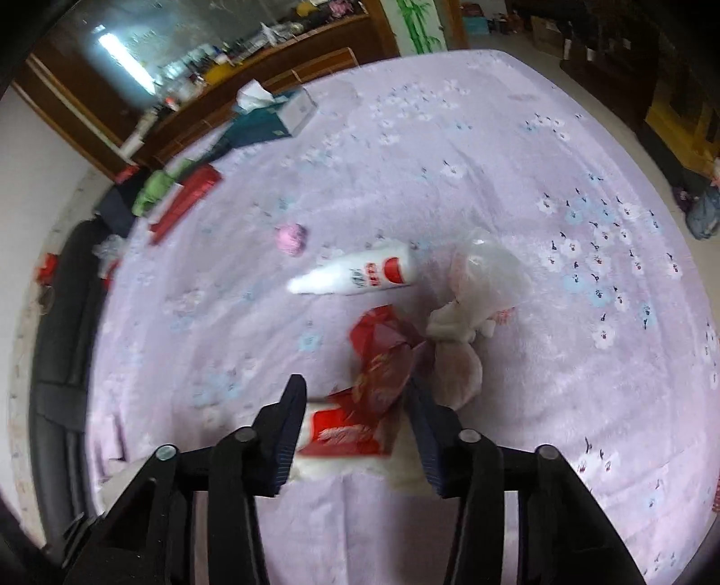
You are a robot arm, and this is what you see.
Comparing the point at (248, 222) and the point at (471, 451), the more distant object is the point at (248, 222).
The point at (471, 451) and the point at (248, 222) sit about 12.4 in from each other.
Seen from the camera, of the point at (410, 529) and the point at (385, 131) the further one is the point at (385, 131).
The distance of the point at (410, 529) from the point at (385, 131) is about 15.2 in.
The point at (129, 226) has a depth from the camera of 36.4 in.
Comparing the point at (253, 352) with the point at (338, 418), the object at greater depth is the point at (253, 352).
